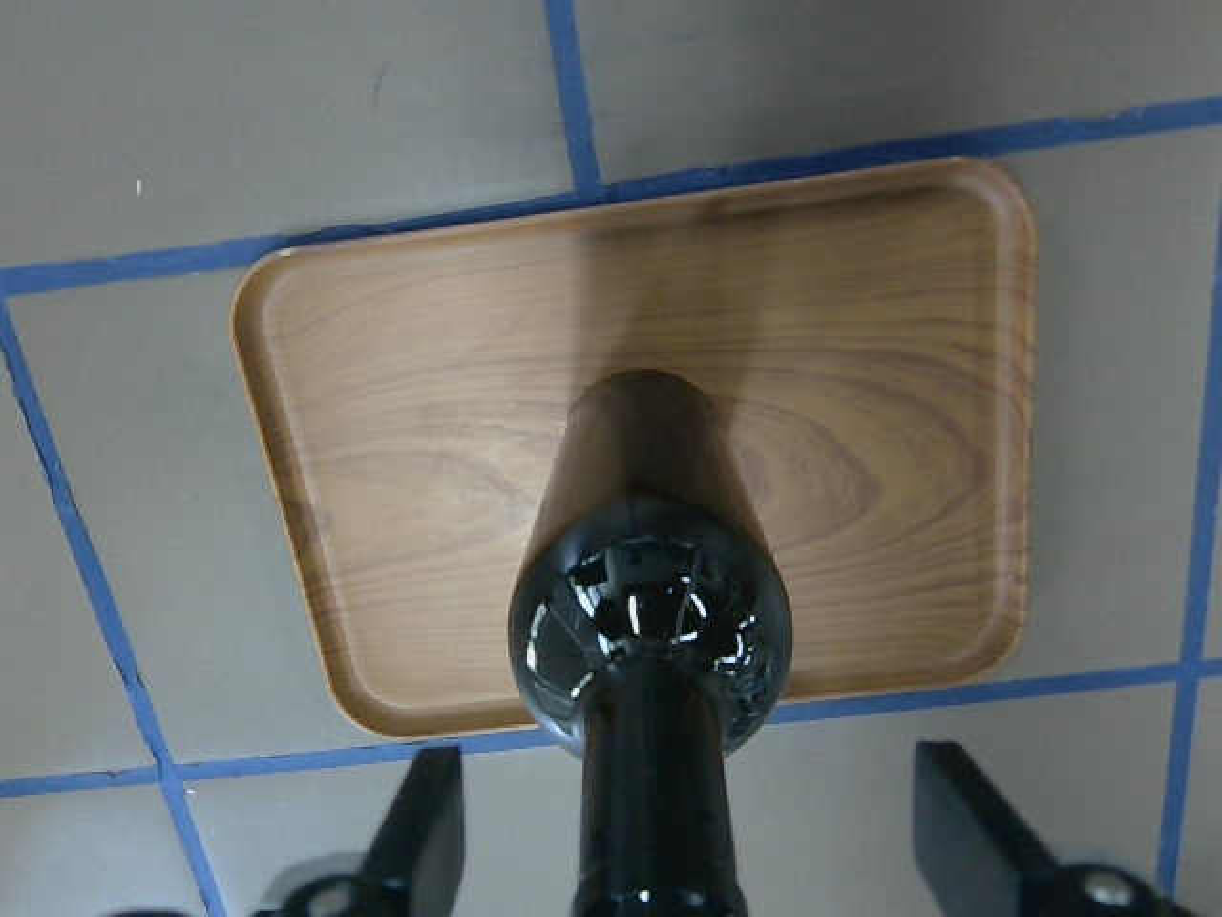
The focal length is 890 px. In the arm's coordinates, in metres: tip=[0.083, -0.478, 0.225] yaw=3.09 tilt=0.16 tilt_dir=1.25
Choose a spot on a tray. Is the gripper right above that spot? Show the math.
Tray: at (846, 310)
Going straight down, the gripper lands at: (685, 779)
Offset right in the image: about 0.069 m
Offset up in the image: about 0.064 m
Image right, in the arm's axes = (cos(yaw), sin(yaw)) = (cos(3.09), sin(3.09)) = (-0.999, 0.052)
Image up, in the arm's axes = (-sin(yaw), cos(yaw)) = (-0.052, -0.999)
Move = offset right * image right + offset up * image up = 0.069 * (-0.999, 0.052) + 0.064 * (-0.052, -0.999) = (-0.072, -0.060) m
Target = tip + move = (0.083, -0.478) + (-0.072, -0.060) = (0.011, -0.538) m
Distance to move = sqrt((-0.072)^2 + (-0.060)^2) = 0.094 m
Lined up (within 0.02 m)? 0.094 >= 0.02, so no
